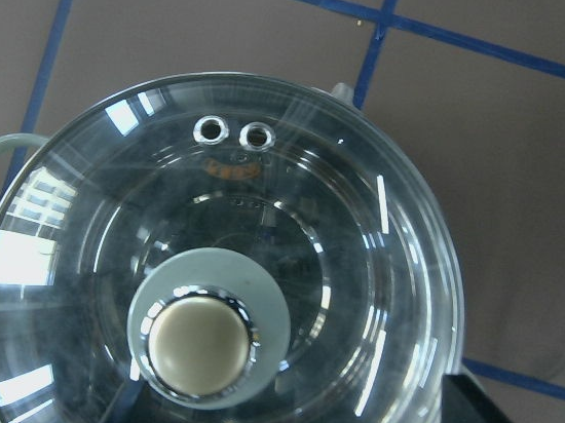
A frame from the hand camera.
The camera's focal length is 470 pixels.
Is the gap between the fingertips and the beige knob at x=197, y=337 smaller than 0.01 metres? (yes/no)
no
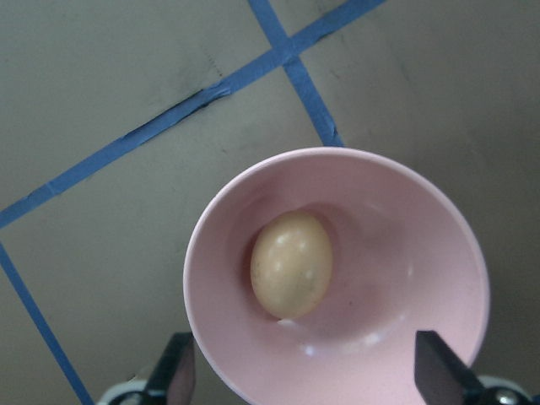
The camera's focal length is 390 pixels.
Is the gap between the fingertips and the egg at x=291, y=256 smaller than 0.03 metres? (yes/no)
no
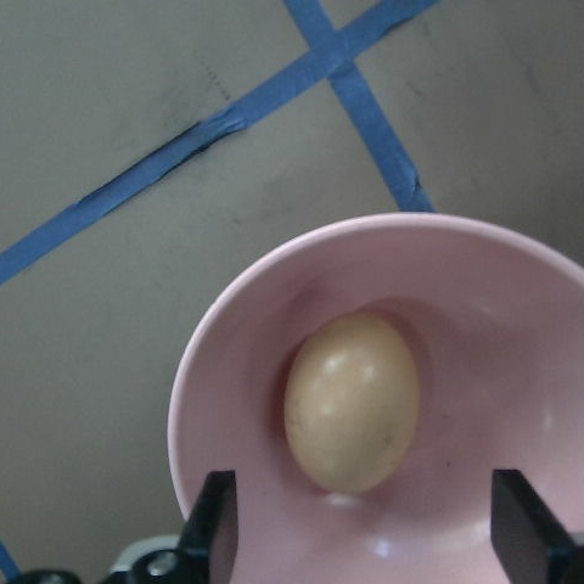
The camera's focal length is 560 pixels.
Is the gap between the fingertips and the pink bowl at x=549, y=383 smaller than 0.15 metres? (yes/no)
yes
